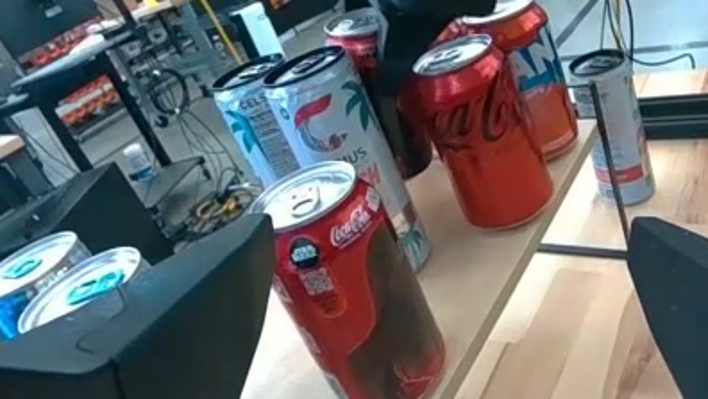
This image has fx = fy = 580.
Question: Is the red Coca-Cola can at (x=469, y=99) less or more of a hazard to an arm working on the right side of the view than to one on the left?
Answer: more

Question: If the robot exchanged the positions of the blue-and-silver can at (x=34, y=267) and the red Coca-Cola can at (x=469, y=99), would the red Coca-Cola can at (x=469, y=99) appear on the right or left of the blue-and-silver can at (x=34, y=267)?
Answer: left

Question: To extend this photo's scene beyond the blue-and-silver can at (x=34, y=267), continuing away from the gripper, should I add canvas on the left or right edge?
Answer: left

